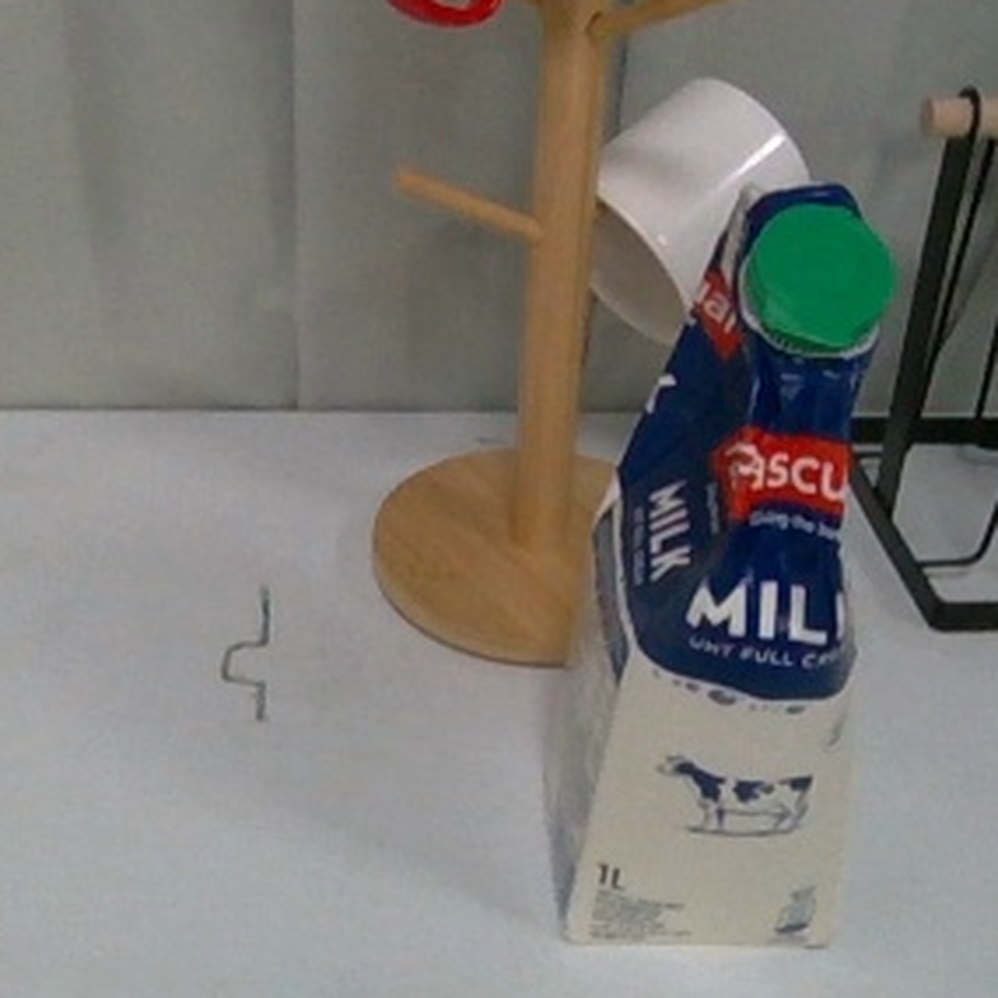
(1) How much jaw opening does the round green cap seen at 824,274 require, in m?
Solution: 0.030 m
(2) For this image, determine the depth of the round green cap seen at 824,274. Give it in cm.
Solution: 29.4 cm
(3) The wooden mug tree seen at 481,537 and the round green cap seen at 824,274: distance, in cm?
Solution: 26.1 cm
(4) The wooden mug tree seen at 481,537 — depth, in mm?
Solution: 538 mm
